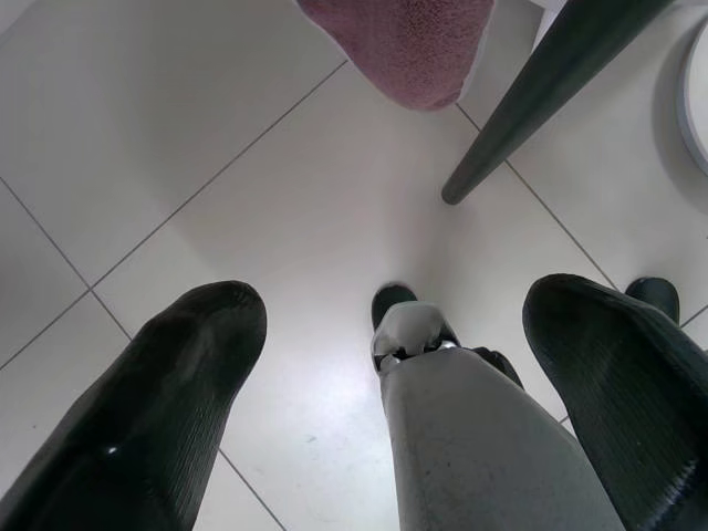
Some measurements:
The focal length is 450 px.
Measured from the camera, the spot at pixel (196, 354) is 0.071 m away.
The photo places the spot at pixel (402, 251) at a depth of 0.602 m.
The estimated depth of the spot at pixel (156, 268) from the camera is 0.630 m.
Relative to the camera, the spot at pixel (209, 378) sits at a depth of 0.075 m.
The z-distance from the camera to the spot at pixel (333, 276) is 0.609 m.
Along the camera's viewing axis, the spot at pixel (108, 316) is 0.633 m out.
